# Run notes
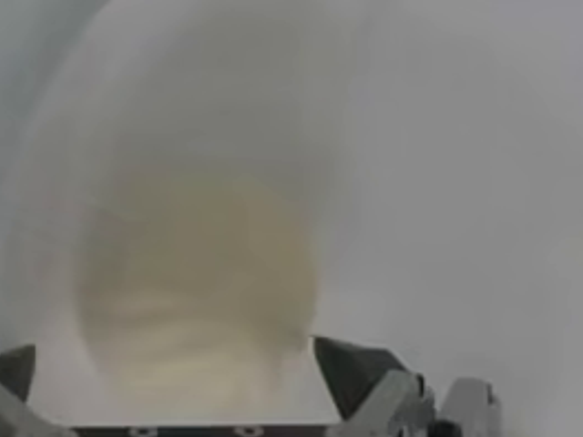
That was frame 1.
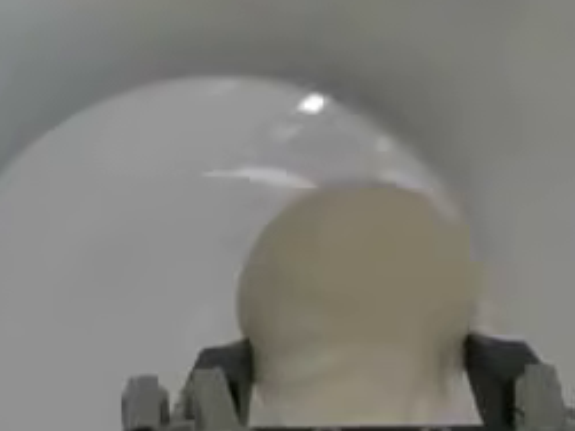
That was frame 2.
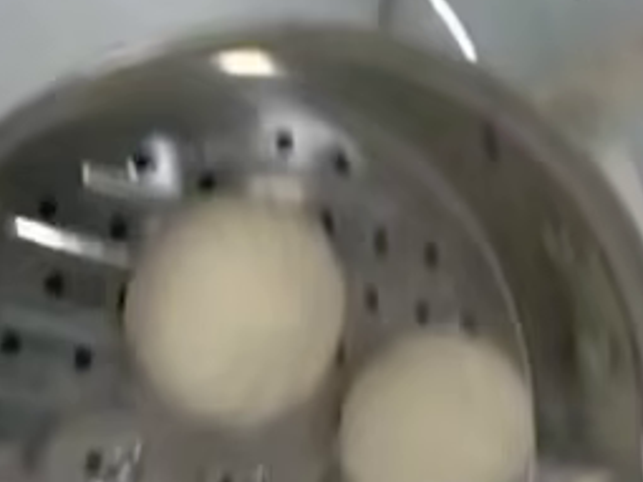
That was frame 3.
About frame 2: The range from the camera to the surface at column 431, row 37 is 471 millimeters.
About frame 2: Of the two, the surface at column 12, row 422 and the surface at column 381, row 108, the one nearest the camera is the surface at column 12, row 422.
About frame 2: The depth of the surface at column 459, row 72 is 477 millimeters.
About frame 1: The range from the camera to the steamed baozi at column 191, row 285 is 252 millimeters.
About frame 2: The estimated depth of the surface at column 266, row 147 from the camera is 422 millimeters.
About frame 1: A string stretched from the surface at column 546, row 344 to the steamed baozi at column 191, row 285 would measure 151 millimeters.
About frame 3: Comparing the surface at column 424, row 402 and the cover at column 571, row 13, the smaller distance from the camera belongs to the surface at column 424, row 402.
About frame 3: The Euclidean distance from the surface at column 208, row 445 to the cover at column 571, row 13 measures 403 millimeters.
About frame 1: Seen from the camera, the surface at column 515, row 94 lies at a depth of 294 millimeters.
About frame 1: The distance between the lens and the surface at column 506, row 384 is 316 millimeters.
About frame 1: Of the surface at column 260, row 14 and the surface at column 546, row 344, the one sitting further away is the surface at column 546, row 344.
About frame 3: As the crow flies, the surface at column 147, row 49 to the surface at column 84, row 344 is 107 millimeters.
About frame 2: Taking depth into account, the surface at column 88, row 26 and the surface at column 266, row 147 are 116 millimeters apart.
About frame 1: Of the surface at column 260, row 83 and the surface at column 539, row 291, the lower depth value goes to the surface at column 260, row 83.
